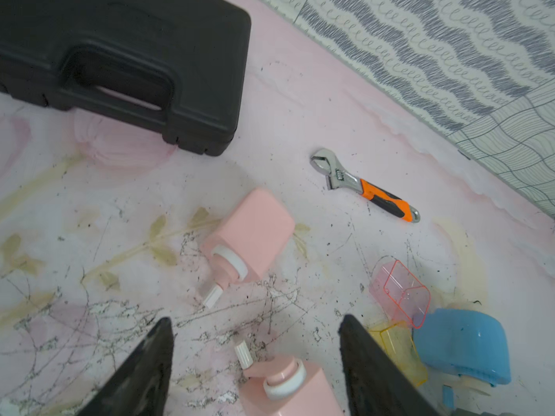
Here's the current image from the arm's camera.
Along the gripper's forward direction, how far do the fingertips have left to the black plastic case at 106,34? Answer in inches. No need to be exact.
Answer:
That'd be 9 inches.
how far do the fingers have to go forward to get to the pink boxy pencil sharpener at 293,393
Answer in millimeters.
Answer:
Roughly 45 millimeters.
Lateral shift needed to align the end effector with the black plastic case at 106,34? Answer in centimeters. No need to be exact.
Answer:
Looks like 14 centimeters left.
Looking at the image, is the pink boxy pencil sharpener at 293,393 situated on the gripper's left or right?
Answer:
My answer: right.
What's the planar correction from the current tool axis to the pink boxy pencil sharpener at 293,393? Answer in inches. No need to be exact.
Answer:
It's 1 inch right and 5 inches down.
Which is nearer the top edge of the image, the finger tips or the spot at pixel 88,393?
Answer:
The finger tips are closer to the top edge than the spot at pixel 88,393.
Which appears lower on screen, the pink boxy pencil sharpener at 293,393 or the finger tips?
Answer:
In the image, the pink boxy pencil sharpener at 293,393 appears lower than the finger tips.
